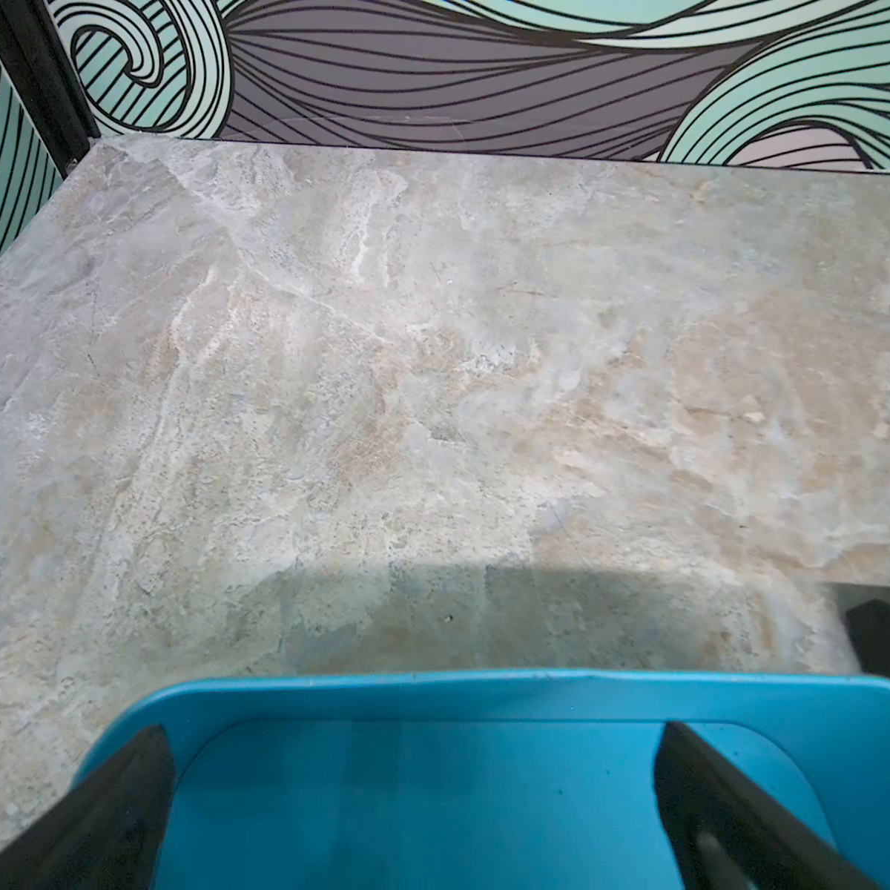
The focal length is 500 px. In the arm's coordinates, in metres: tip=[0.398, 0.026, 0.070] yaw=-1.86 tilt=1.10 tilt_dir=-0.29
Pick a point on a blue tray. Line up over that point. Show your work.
Blue tray: pixel (410, 780)
Going straight down, the gripper lands at: (409, 784)
Gap right in the image ≈ 0.000 m
Gap up in the image ≈ 0.000 m
Image right, in the arm's axes = (cos(yaw), sin(yaw)) = (cos(-1.86), sin(-1.86)) = (-0.285, -0.958)
Image up, in the arm's axes = (-sin(yaw), cos(yaw)) = (0.958, -0.285)
Move = gap right * image right + gap up * image up = 0.000 * (-0.285, -0.958) + 0.000 * (0.958, -0.285) = (0.000, 0.000) m
New position = tip + move = (0.398, 0.026) + (0.000, 0.000) = (0.398, 0.026) m
Distance to move = sqrt(0.000^2 + 0.000^2) = 0.000 m
Lined up to begin with (within 0.02 m)? 0.000 < 0.02, so yes
